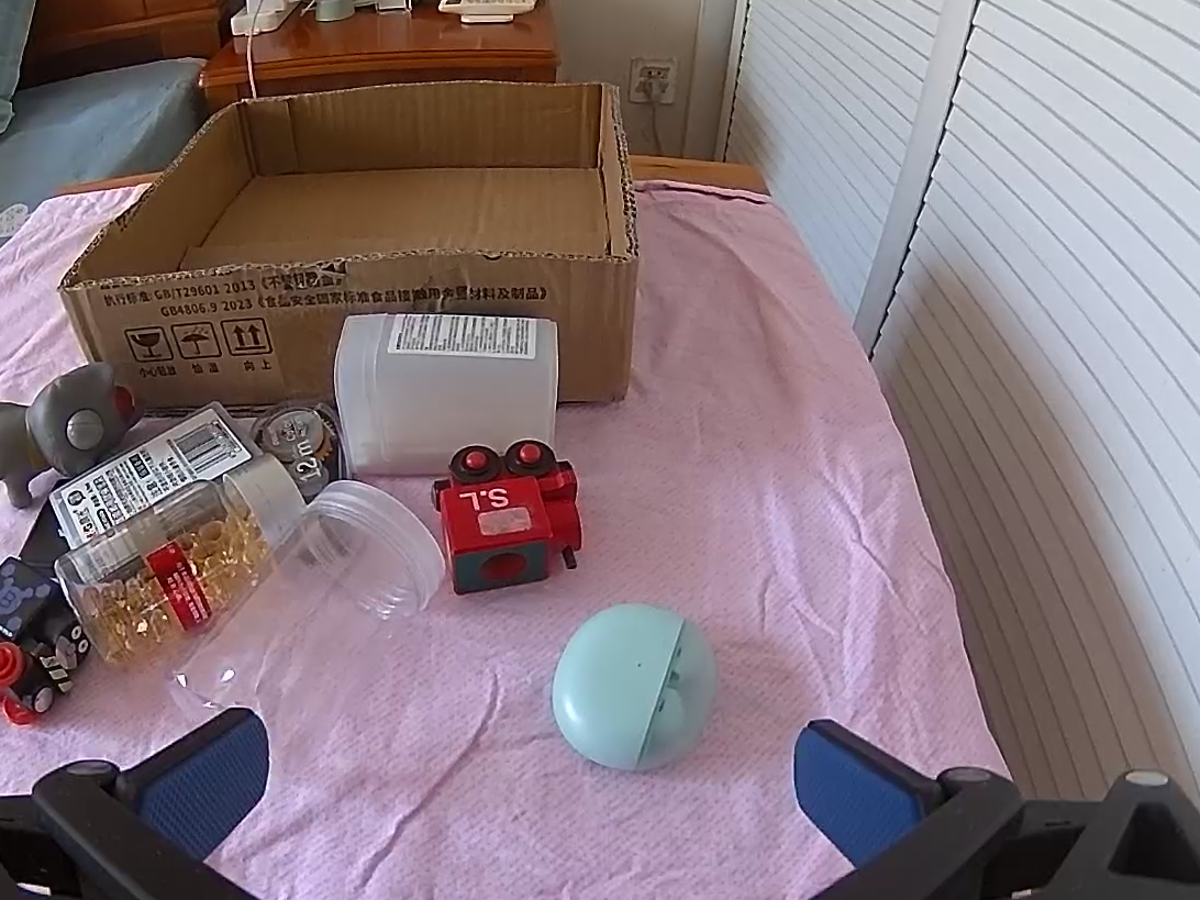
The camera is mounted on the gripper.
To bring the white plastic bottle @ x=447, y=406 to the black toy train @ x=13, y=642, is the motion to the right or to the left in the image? left
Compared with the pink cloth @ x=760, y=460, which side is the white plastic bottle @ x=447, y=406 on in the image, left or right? left
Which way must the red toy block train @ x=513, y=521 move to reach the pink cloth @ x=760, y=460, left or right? right
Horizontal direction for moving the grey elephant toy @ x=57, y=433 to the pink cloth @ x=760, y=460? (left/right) right
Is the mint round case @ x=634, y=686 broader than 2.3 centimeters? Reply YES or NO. YES
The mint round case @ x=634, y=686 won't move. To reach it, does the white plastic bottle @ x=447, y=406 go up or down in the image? down
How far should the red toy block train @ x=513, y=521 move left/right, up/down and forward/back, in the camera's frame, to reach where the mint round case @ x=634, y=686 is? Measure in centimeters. right by 3.9 centimeters; down by 5.2 centimeters; back by 3.6 centimeters
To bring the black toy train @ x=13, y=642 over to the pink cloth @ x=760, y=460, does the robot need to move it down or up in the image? up
